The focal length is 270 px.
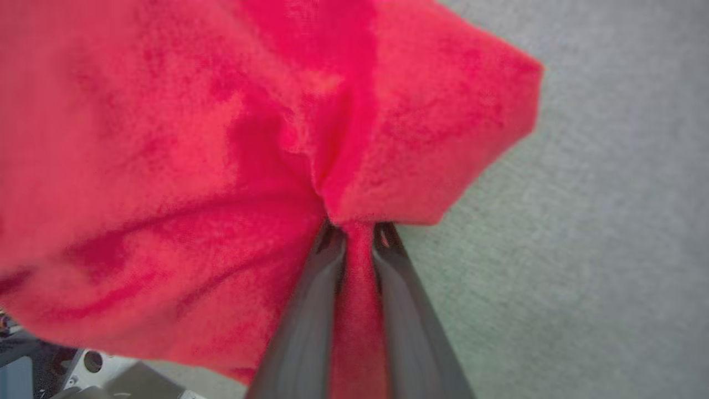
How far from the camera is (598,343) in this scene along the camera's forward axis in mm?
107

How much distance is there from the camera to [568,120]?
102 millimetres

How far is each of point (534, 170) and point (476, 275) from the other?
0.046 metres

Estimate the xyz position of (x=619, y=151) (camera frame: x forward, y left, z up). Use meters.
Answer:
(0.103, -0.105, 0.018)

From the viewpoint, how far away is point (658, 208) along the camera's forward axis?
10.5cm

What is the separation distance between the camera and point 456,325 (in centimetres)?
10.8

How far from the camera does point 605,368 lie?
4.24 inches

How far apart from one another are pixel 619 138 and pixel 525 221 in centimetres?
5.0

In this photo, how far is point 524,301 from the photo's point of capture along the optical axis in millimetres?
107

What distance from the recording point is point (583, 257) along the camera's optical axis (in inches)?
4.13

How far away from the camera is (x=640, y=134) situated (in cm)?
10.3

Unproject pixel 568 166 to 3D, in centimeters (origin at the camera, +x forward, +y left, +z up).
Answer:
(10.3, -8.3, 1.2)

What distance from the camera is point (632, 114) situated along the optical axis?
4.04 inches

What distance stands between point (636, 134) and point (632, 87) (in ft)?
0.062

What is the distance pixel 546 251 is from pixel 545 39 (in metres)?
0.081

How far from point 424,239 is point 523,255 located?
41mm

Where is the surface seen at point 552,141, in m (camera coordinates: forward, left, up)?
(0.102, -0.076, 0.022)
